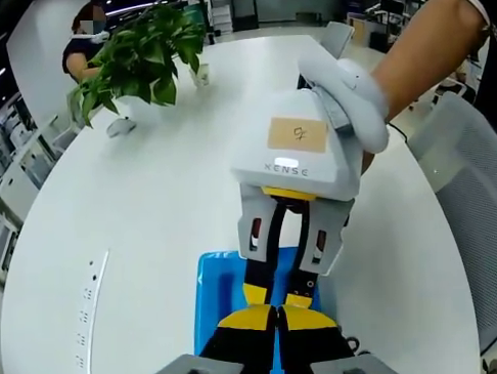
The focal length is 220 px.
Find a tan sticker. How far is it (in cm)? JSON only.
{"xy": [297, 134], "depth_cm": 9.2}
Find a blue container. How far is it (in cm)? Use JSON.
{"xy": [222, 268], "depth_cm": 24.1}
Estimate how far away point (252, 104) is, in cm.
51.3
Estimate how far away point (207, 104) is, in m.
0.542
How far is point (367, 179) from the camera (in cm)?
33.5
